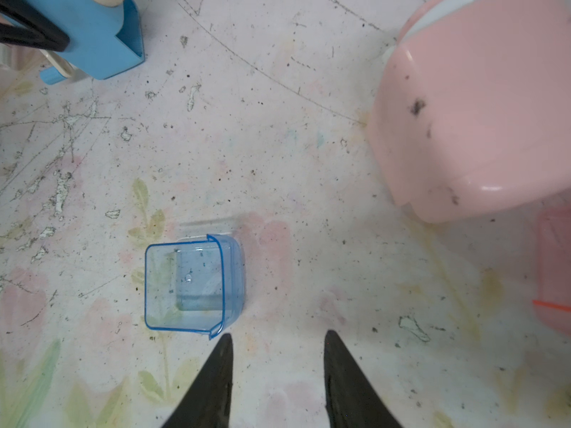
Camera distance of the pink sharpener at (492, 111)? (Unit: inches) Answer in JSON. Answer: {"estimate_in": 3.0}
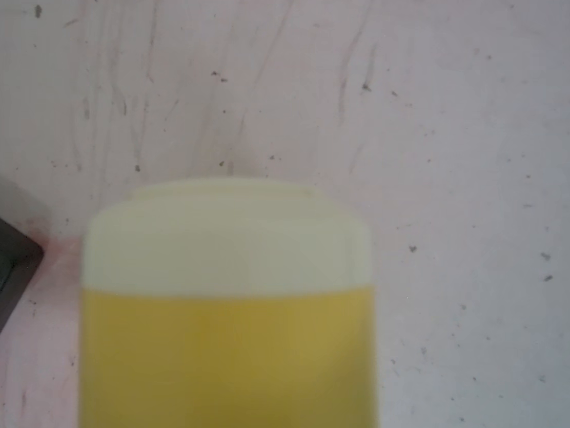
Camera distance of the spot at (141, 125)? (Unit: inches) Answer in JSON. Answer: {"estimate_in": 4.8}
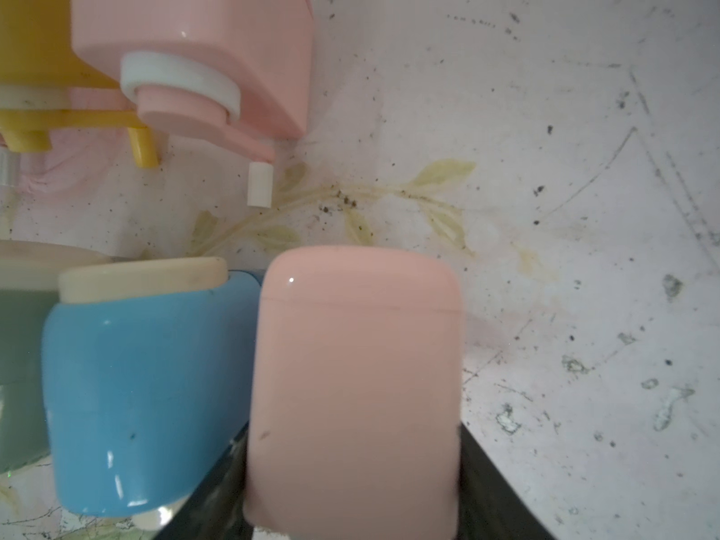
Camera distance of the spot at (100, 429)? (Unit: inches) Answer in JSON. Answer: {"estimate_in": 3.1}
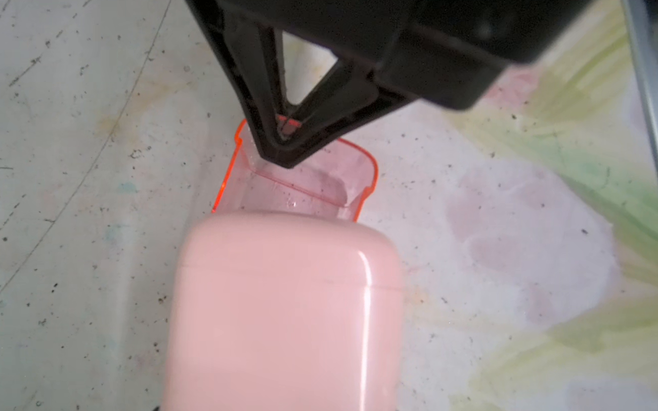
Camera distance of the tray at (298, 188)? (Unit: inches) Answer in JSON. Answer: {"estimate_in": 6.3}
